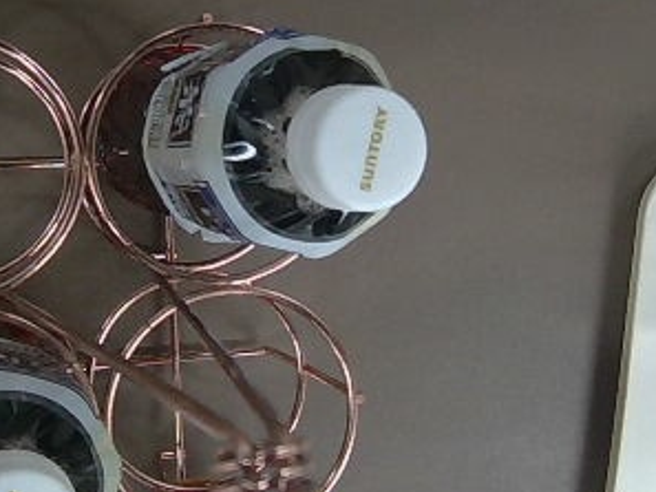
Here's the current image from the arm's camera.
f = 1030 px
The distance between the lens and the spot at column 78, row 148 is 42.1cm.
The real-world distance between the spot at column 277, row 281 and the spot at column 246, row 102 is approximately 20.1cm.
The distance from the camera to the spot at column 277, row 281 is 47.1cm.
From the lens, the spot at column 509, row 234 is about 50.2cm away.
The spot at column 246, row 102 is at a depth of 27.8cm.
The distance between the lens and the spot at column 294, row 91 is 27.4cm.
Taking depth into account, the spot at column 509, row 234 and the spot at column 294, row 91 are 25.0cm apart.
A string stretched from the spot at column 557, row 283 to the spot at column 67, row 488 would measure 32.3cm.
